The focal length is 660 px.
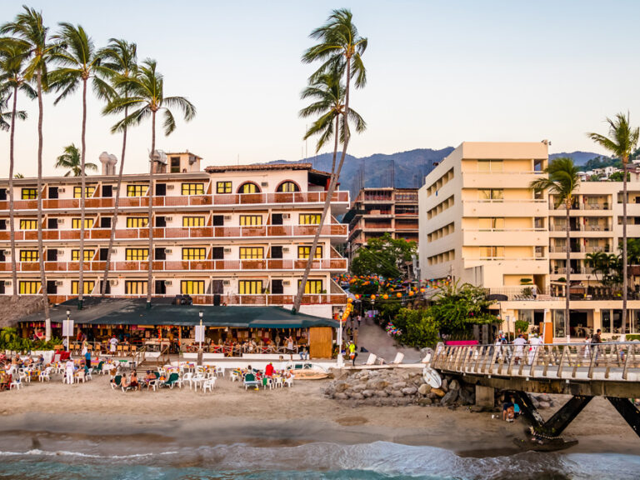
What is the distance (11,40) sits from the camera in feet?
134

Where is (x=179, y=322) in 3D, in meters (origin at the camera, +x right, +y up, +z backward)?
(-7.86, -4.64, -37.00)

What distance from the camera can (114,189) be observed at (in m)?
47.8

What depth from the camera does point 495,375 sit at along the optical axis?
24.2 m

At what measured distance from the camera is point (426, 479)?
1981 cm

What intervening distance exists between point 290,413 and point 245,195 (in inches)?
849

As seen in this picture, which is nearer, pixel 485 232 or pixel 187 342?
pixel 187 342

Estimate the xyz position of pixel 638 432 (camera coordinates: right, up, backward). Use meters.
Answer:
(9.59, -5.78, -20.19)

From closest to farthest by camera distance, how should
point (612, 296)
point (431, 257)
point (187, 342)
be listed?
point (187, 342)
point (612, 296)
point (431, 257)

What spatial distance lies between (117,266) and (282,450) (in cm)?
2814

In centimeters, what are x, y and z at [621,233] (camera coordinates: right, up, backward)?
(2827, 59, -6293)

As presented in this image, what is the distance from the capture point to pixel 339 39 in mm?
40285

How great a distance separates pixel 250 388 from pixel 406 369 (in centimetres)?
755

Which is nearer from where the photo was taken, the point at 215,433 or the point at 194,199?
the point at 215,433

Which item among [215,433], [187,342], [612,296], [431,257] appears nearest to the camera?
[215,433]

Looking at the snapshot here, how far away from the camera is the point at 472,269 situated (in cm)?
5082

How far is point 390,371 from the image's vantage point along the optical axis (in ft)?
103

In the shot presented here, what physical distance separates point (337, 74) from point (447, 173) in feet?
62.1

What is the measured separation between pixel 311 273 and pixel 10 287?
22.9 m

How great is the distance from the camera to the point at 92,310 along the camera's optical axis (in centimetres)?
4148

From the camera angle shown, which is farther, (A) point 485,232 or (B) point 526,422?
(A) point 485,232

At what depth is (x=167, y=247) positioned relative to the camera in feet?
153

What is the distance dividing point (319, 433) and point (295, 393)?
560cm
